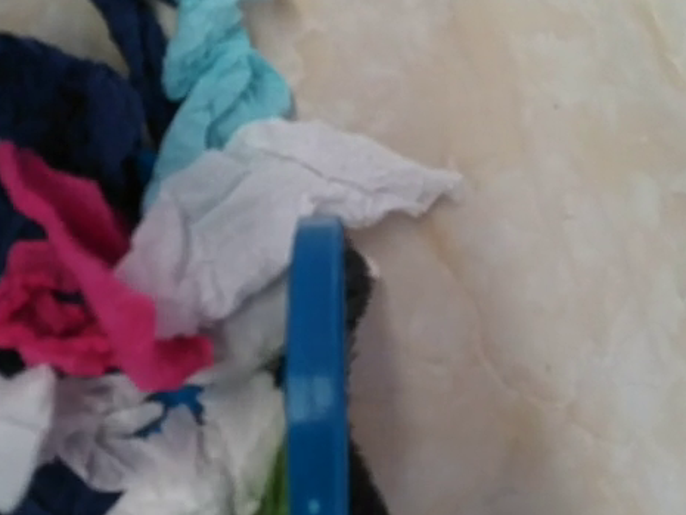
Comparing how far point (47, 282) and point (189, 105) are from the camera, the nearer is point (47, 282).
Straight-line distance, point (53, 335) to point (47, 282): 10 mm.
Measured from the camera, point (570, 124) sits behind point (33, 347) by 108 mm.
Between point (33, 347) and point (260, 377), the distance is 50 mm.
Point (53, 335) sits 135 mm from the camera.
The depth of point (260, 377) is 160 mm.
